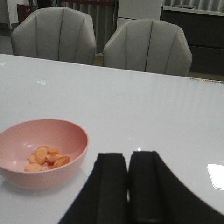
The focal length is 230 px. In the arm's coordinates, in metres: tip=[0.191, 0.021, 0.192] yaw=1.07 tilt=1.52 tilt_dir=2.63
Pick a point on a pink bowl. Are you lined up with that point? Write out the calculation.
Pink bowl: pixel (40, 180)
Spot straight below the gripper: (128, 169)
Gap right in the image ≈ -0.099 m
Gap up in the image ≈ 0.131 m, after correcting for the viewing angle (in raw pixels, the point is below the landing spot)
Image right, in the arm's axes = (cos(yaw), sin(yaw)) = (cos(1.07), sin(1.07)) = (0.480, 0.877)
Image up, in the arm's axes = (-sin(yaw), cos(yaw)) = (-0.877, 0.480)
Move = gap right × image right + gap up × image up = -0.099 × (0.480, 0.877) + 0.131 × (-0.877, 0.480) = (-0.162, -0.024) m
Target = tip + move = (0.191, 0.021) + (-0.162, -0.024) = (0.029, -0.003) m
Length of the move = √((-0.162)² + (-0.024)²) = 0.164 m
Lined up (within 0.02 m)? 0.164 ≥ 0.02, so no
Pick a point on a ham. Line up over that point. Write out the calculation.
Ham: pixel (46, 158)
Spot straight below the gripper: (128, 169)
Gap right in the image ≈ -0.115 m
Gap up in the image ≈ 0.205 m
Image right, in the arm's axes = (cos(yaw), sin(yaw)) = (cos(1.07), sin(1.07)) = (0.480, 0.877)
Image up, in the arm's axes = (-sin(yaw), cos(yaw)) = (-0.877, 0.480)
Move = gap right × image right + gap up × image up = -0.115 × (0.480, 0.877) + 0.205 × (-0.877, 0.480) = (-0.235, -0.002) m
Target = tip + move = (0.191, 0.021) + (-0.235, -0.002) = (-0.044, 0.019) m
Length of the move = √((-0.235)² + (-0.002)²) = 0.235 m
Lined up already (within 0.02 m)? 0.235 ≥ 0.02, so no
